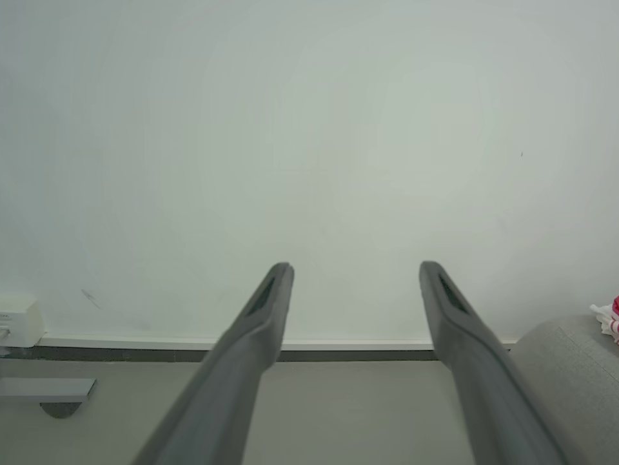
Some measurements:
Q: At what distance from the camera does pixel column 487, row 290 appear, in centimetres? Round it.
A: 76 cm.
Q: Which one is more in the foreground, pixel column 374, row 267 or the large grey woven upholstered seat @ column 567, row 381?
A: The large grey woven upholstered seat @ column 567, row 381.
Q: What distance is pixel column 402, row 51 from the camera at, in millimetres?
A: 540 mm.
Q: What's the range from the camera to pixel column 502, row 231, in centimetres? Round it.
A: 70 cm.
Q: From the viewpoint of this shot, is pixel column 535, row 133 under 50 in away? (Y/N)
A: Y.
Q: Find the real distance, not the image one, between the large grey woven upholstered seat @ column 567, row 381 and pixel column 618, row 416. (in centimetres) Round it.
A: 8 cm.
